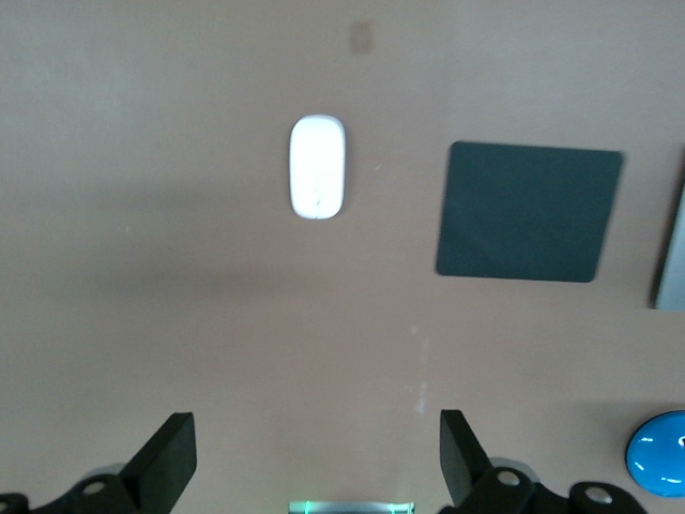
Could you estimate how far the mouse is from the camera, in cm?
46.8 centimeters
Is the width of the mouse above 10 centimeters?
No
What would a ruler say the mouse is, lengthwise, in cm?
11.5 centimeters
